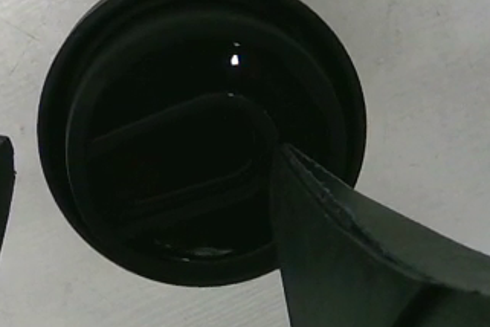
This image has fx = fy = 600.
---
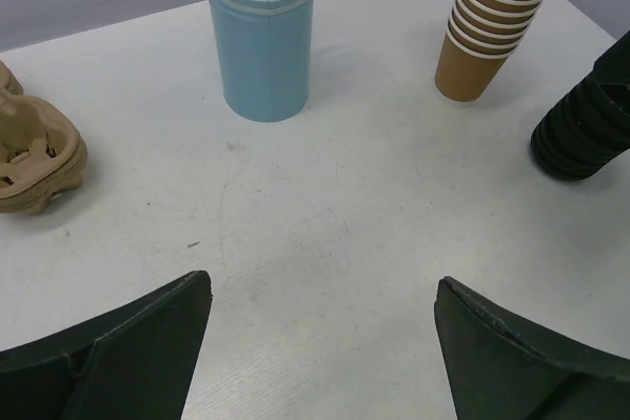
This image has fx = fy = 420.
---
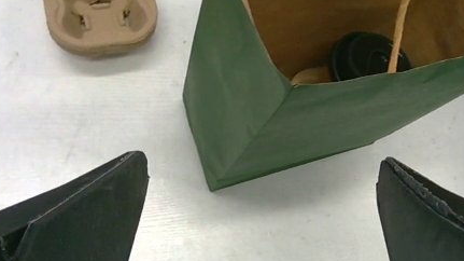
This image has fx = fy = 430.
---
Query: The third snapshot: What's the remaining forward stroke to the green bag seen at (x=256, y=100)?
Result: The green bag seen at (x=256, y=100): 3.4 in.
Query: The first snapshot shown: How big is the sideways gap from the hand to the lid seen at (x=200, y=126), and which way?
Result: 0.6 in to the right to line up with the lid seen at (x=200, y=126).
